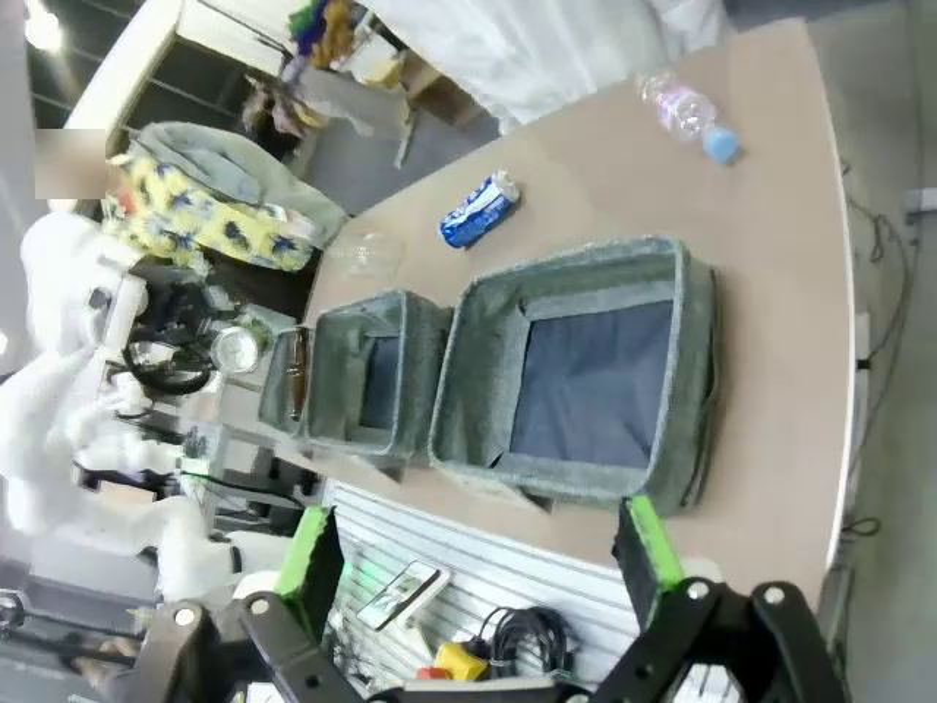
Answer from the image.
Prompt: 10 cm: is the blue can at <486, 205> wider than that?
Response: no

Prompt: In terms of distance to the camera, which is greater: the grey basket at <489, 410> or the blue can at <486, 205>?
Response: the blue can

